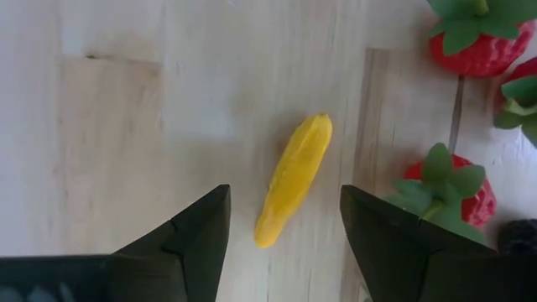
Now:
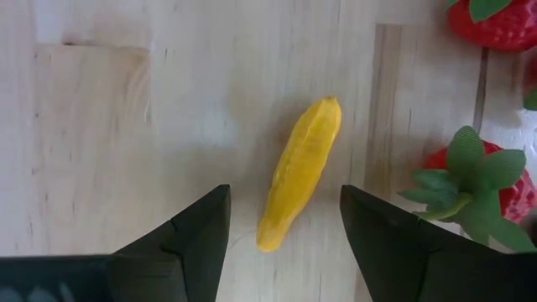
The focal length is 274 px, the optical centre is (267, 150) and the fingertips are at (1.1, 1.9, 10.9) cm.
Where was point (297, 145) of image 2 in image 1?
[292, 154]
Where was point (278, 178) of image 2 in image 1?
[275, 182]
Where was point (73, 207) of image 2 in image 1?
[90, 203]
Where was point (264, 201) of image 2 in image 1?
[262, 202]
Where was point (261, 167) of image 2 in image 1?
[260, 171]
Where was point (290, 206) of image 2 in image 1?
[285, 208]
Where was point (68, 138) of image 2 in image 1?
[87, 142]
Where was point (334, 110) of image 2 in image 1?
[326, 125]
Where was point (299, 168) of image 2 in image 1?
[294, 174]
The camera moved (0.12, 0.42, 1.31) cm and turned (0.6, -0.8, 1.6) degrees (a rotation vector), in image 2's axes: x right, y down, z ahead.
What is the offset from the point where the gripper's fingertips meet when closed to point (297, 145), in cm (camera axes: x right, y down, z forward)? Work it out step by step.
Match in image 1: (292, 154)
Lens distortion: small
With the camera's turn undone = (292, 154) rotated by (-0.6, 0.8, -1.6) degrees = (296, 156)
Parallax in y = 156 - 145 = 11 px
Pixels from centre = 156 - 150 = 6 px
Depth = (focal length * move down - pixels from centre * move ahead) / parallax = (274 * 0.42 - 6 * 1.31) / 11 = (115.08 - 7.86) / 11 = 107.22 / 11 = 9.7 cm
Right of the camera = (x - centre x) * depth / focal length = (297 - 267) * 9.7 / 274 = 1.1 cm
Down from the camera = (y - centre y) * depth / focal length = (145 - 150) * 9.7 / 274 = -0.2 cm
Offset = (right, down, depth) - fingertips = (1.1, -0.2, 9.7) - (1.1, 1.9, 10.9) = (0.0, -2.1, -1.2) cm
Would closing now pinch that exact spot? no
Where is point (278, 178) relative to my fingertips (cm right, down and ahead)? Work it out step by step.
Match in image 1: (275, 182)
Lens distortion: small
With the camera's turn undone = (275, 182) rotated by (-0.6, 0.8, -1.6) degrees = (280, 185)
Parallax in y = 185 - 178 = 7 px, too small to triangulate
Estimated depth ≈ 10.4 cm
Right of the camera = (x - centre x) * depth / focal length = (278 - 267) * 10.4 / 274 = 0.4 cm
Down from the camera = (y - centre y) * depth / focal length = (178 - 150) * 10.4 / 274 = 1.1 cm
Offset = (right, down, depth) - fingertips = (0.4, 1.1, 10.4) - (1.1, 1.9, 10.9) = (-0.7, -0.8, -0.5) cm
Would closing now pinch that exact spot? yes
